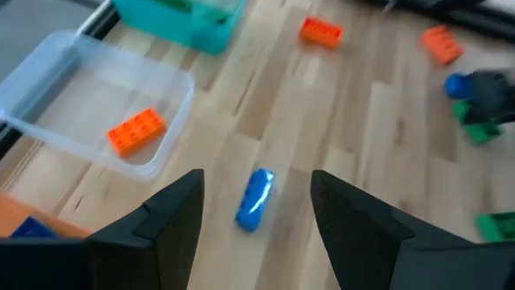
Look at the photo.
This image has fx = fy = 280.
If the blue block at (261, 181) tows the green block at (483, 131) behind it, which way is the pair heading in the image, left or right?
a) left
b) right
a) left
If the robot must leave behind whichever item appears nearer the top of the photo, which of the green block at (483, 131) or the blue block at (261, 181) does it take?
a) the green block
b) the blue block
b) the blue block
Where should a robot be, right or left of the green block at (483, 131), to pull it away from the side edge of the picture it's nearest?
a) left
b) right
a) left
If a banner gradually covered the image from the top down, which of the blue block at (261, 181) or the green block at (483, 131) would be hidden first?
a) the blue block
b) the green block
b) the green block
